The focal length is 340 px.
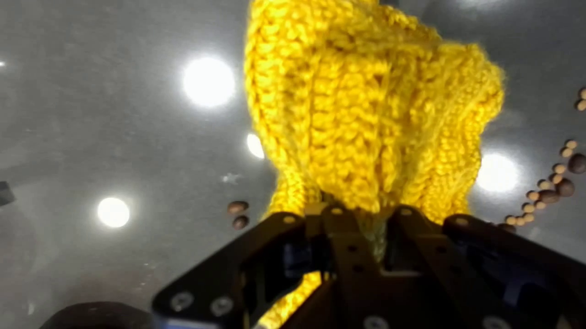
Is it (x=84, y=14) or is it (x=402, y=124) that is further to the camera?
(x=84, y=14)

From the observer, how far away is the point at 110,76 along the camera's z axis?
0.720 feet

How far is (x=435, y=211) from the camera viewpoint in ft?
0.50

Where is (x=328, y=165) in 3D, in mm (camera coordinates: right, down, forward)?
(14, 0, 133)

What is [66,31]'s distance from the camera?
0.703ft

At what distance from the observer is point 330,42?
0.434ft

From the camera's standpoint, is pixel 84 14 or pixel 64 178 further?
pixel 64 178

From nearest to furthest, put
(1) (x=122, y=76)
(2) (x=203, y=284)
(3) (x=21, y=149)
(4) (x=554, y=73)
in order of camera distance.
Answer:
(2) (x=203, y=284)
(4) (x=554, y=73)
(1) (x=122, y=76)
(3) (x=21, y=149)

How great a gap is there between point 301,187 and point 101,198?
0.17 metres

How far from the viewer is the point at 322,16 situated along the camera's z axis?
133 millimetres

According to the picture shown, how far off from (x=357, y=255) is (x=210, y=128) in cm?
15.4

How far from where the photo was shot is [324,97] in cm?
13.1

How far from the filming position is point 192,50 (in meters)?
0.21

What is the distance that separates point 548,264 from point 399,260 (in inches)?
1.66

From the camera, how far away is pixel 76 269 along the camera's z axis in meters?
0.26

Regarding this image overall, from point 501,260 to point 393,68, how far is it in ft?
0.25

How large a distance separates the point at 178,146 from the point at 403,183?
153mm

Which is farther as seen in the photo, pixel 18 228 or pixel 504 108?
pixel 18 228

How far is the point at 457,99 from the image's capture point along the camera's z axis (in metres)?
0.14

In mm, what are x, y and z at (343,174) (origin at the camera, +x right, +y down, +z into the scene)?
(20, 4, 131)

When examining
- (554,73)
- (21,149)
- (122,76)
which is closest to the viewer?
(554,73)

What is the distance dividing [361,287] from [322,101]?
2.93 inches

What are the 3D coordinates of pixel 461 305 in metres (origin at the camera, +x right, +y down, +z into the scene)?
(0.037, 0.031, 0.075)
